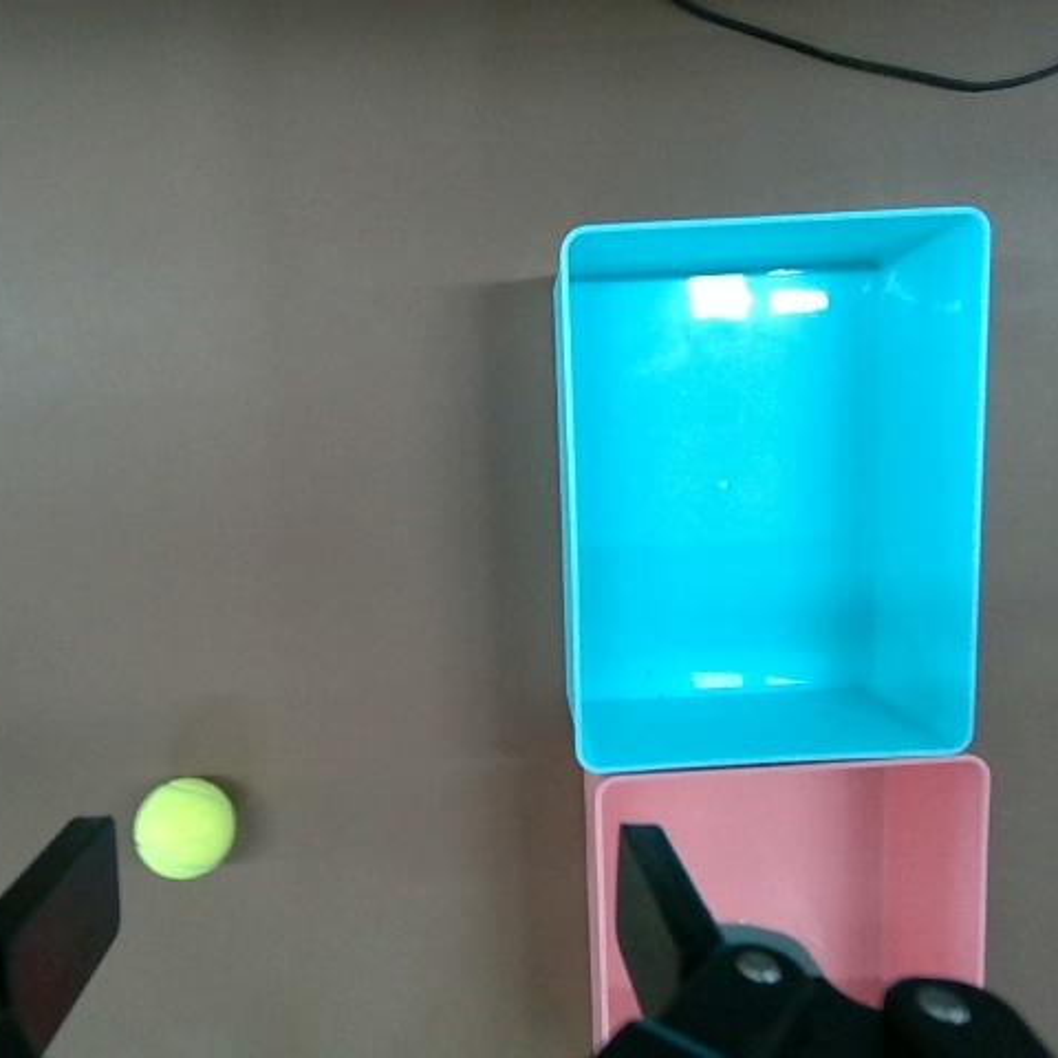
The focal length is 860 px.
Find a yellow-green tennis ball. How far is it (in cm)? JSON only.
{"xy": [184, 827], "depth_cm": 56.5}
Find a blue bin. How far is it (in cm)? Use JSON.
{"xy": [770, 375], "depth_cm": 58.0}
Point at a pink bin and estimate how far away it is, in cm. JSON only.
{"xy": [858, 860], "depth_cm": 61.2}
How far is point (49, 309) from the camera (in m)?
0.58
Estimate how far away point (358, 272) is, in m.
0.57
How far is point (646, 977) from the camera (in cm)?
12.8
